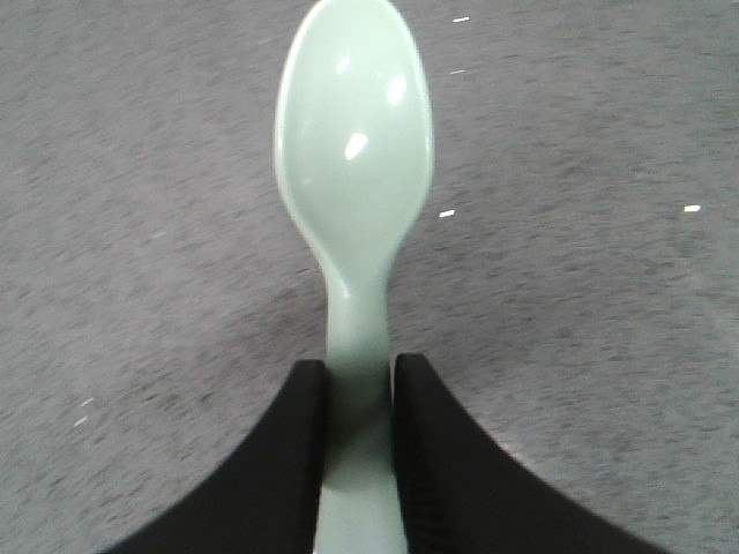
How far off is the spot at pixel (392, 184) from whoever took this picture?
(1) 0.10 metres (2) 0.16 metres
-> (2) 0.16 metres
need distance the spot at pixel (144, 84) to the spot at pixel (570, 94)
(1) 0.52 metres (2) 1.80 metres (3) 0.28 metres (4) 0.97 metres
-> (3) 0.28 metres
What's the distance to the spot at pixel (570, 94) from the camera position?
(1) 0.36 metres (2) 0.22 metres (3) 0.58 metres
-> (1) 0.36 metres
